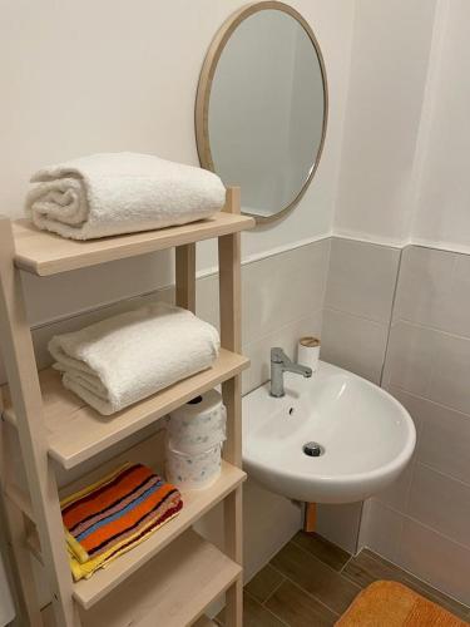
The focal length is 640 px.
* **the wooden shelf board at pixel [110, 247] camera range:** 3.2 ft.
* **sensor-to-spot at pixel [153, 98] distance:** 4.2 ft.
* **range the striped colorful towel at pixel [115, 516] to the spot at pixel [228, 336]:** 1.3 ft.
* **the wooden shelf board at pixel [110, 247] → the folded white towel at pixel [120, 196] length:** 0.3 ft.
